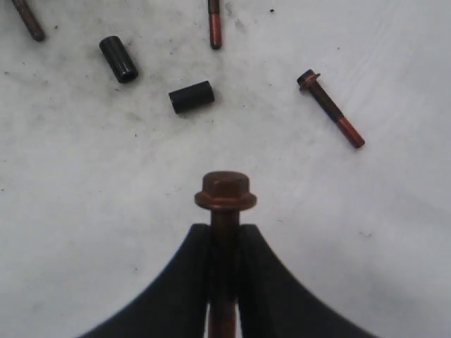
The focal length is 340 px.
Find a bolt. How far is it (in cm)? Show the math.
Position in the image: (307, 81)
Endpoints: (304, 73), (352, 145)
Apparent size = √((352 − 304)² + (145 − 73)²) = 87 px
Physical size ≈ 7.1 cm
Depth = focal length × physical size / apparent size = 340 × 7.1 / 87 = 27.7 cm
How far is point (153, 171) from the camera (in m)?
0.278
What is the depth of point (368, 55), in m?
0.300
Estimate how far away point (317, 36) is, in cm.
30.2
